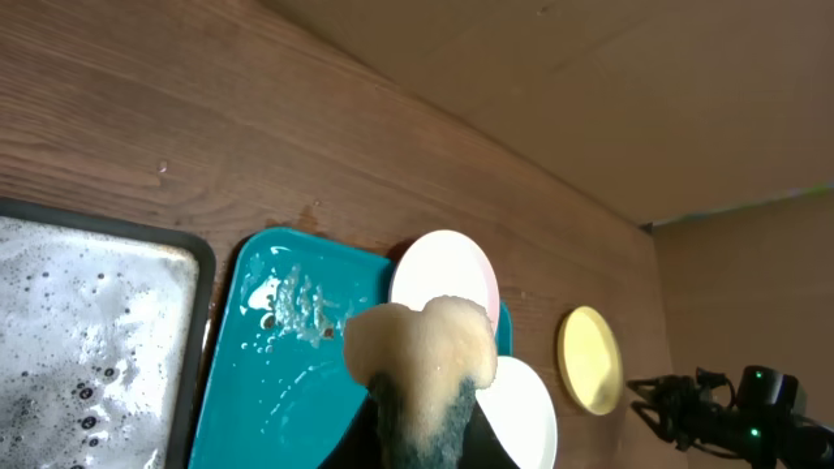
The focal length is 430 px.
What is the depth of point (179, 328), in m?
0.354
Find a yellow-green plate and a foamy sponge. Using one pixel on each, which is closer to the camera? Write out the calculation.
Yellow-green plate: at (589, 352), depth ≈ 78.3 cm
Foamy sponge: at (421, 357), depth ≈ 8.0 cm
Comparison: 8.0 < 78.3
Closer: foamy sponge
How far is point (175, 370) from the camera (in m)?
0.345
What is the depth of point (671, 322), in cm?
105.8
